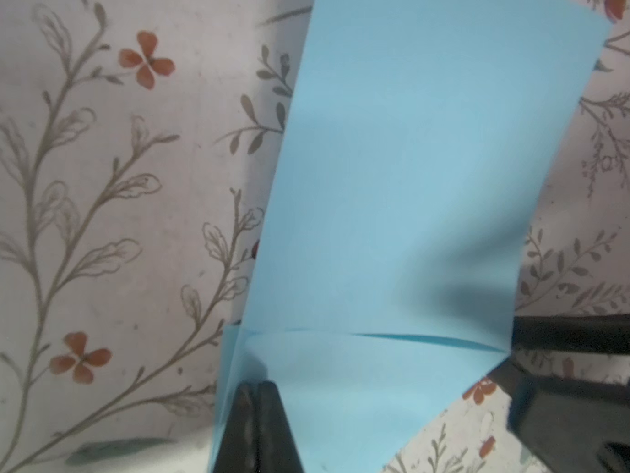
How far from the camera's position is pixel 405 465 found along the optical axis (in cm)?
13.1

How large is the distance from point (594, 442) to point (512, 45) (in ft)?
0.349

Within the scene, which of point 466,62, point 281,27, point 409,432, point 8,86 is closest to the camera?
point 8,86

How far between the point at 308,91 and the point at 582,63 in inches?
4.28

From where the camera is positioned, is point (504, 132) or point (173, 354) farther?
point (504, 132)

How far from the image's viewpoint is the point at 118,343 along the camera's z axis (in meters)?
0.078

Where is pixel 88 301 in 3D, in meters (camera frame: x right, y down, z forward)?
(-0.061, 0.016, 0.073)

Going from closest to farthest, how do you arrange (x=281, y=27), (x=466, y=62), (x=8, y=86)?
(x=8, y=86)
(x=281, y=27)
(x=466, y=62)

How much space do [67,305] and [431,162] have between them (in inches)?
4.43

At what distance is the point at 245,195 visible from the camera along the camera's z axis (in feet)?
0.282

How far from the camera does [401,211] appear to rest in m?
0.103

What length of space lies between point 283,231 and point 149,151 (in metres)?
0.043

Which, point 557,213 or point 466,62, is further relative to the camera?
point 557,213

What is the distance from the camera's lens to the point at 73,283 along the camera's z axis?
71 mm

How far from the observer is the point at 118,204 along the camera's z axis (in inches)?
2.86

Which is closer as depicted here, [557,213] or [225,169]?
[225,169]

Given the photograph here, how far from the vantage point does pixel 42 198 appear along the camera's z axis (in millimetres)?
65

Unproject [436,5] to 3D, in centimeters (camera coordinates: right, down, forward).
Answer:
(3.4, -6.2, 9.4)

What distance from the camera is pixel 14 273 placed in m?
0.065

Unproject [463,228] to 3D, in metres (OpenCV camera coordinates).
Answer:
(0.049, -0.003, 0.116)

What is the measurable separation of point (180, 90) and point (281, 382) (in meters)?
0.087

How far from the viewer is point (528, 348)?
0.127 m
